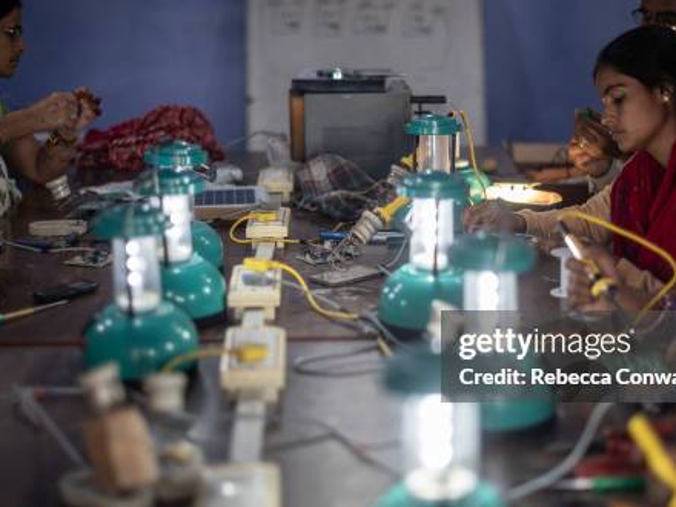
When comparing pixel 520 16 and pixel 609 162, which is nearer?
pixel 609 162

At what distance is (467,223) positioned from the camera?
2319mm

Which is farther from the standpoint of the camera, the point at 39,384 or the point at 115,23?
the point at 115,23

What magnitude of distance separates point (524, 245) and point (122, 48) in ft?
11.6

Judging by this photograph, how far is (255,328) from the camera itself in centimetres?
164

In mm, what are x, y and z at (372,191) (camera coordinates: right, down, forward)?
(103, -185, 2889)

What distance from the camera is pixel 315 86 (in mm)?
3161

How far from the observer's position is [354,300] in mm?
1947

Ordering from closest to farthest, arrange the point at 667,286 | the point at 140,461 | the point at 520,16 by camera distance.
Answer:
the point at 140,461 < the point at 667,286 < the point at 520,16

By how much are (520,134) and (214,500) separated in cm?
378

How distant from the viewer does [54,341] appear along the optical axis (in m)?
1.72

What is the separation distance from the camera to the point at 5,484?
4.00ft

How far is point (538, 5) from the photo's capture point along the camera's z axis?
4.46 m

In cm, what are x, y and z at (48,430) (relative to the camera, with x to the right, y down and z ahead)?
(-40, 25, 136)

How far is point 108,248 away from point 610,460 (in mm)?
1495

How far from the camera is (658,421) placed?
4.28 feet

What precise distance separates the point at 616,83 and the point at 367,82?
1.15 m

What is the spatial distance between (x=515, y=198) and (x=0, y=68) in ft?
5.27

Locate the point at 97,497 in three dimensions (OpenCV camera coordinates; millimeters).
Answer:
(-280, 284, 1142)

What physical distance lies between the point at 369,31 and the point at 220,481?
3.60 m

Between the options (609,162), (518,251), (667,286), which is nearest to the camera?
(518,251)

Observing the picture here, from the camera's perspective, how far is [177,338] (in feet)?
4.87

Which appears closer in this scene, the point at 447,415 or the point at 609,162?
the point at 447,415
